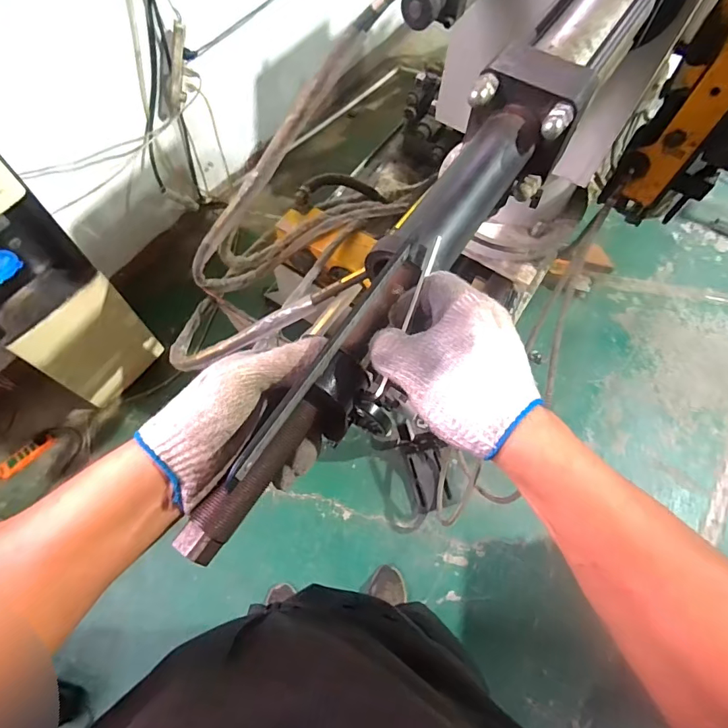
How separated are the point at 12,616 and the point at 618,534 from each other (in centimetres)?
35.8

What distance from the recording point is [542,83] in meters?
0.43

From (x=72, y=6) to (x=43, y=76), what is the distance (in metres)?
0.18

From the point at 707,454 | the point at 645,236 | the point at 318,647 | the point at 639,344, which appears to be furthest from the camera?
the point at 645,236

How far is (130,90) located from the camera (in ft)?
4.35

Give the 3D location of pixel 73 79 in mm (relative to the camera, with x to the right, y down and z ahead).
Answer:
(-786, -770, 1196)

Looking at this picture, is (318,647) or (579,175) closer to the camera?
(318,647)

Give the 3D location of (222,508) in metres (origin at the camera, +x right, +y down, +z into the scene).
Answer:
(-0.095, 0.097, 0.298)

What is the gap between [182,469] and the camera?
28.5cm

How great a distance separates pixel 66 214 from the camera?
53.50 inches

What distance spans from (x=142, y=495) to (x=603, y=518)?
0.955ft

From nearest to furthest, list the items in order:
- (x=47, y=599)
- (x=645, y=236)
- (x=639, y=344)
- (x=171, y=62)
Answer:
(x=47, y=599) → (x=171, y=62) → (x=639, y=344) → (x=645, y=236)

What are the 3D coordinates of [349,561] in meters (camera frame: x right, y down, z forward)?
(-0.045, 0.627, 1.404)

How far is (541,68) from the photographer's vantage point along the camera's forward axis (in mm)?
442

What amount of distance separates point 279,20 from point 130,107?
2.244 feet

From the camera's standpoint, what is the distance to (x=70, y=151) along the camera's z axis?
1.28 meters

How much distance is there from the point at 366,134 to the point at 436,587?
210.1 cm

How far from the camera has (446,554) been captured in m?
1.43

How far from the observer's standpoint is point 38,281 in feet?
3.76

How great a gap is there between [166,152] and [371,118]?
1.17m

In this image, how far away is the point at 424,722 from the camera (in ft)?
0.88

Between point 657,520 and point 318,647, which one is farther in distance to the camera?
point 318,647

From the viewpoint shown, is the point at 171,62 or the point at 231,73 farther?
the point at 231,73
